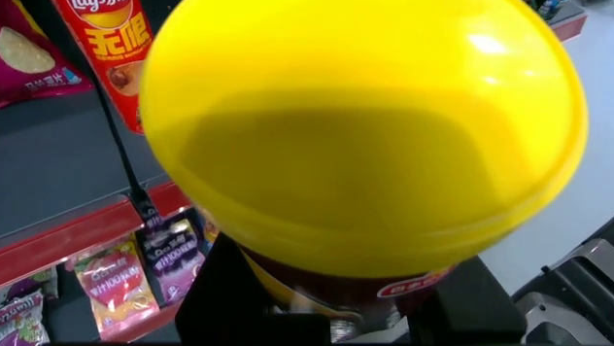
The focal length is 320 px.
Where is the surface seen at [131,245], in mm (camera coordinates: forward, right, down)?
(666, -368, 153)

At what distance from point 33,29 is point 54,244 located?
0.849 ft

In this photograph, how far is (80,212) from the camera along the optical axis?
0.313m

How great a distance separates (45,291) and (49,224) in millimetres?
458

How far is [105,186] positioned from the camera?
33.2 centimetres

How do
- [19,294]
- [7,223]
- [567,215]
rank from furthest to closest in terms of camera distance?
[19,294] → [567,215] → [7,223]

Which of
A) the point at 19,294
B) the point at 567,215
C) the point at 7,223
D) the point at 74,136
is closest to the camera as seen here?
the point at 7,223

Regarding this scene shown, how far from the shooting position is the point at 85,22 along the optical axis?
10.22 inches

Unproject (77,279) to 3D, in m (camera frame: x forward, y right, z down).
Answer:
(0.649, -0.473, 0.219)

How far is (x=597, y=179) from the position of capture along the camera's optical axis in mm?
527

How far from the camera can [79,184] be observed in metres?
0.331

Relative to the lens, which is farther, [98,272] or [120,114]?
[98,272]

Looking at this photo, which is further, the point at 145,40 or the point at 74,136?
the point at 74,136

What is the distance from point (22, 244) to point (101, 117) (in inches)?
6.45

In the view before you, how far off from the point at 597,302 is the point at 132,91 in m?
0.598

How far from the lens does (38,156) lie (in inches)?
13.69

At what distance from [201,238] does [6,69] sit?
1.497ft

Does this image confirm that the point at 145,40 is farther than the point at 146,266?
No

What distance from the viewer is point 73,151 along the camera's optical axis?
1.167 ft

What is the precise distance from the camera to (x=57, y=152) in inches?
13.91

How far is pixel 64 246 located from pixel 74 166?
0.281 ft

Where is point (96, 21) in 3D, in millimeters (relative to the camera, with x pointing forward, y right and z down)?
(261, -172, -124)

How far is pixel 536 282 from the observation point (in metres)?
0.436
